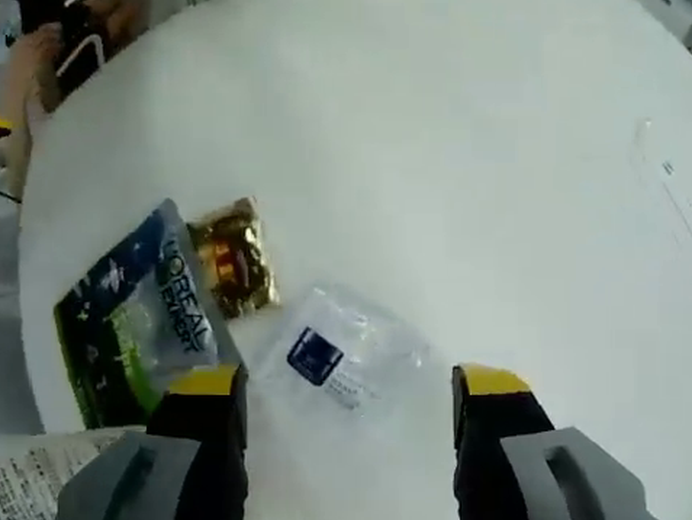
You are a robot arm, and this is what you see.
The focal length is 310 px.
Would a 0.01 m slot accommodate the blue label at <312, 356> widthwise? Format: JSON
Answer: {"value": false}
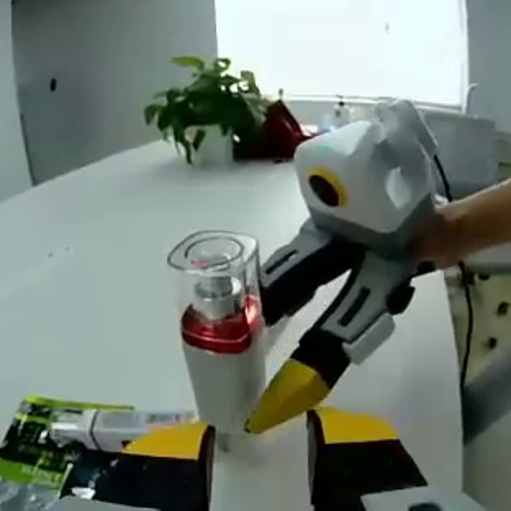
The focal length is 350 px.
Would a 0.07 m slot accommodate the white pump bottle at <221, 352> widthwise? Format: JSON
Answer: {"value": true}
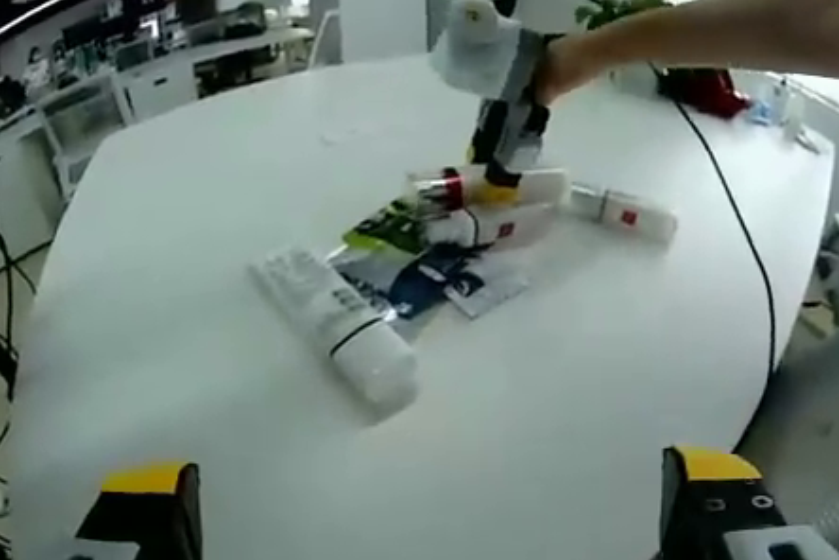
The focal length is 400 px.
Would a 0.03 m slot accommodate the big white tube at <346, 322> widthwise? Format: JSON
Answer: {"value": false}
